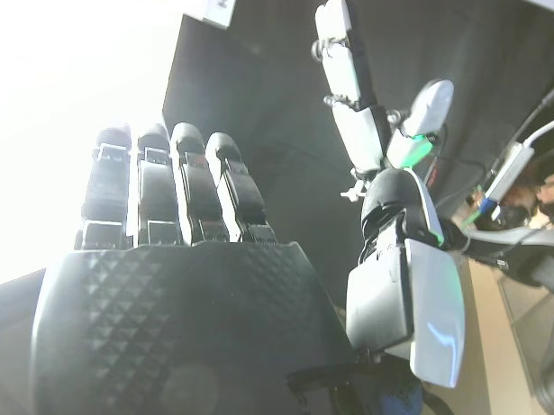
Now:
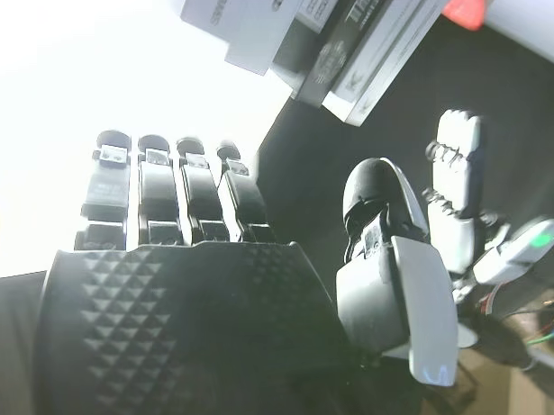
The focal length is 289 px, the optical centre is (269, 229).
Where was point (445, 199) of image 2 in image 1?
[343, 97]
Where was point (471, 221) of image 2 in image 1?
[369, 109]
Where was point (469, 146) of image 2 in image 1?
[344, 28]
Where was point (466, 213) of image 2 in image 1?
[363, 103]
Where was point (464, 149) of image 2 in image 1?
[340, 35]
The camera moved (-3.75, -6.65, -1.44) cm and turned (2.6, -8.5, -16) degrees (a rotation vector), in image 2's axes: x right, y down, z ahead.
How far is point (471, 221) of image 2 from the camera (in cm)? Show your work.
Same point in image 1: (369, 109)
Lens distortion: too large to triangulate
Depth by eye ≈ 29.9 cm
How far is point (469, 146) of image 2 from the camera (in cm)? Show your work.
Same point in image 1: (344, 28)
Lens distortion: too large to triangulate
Depth by eye ≈ 26.3 cm
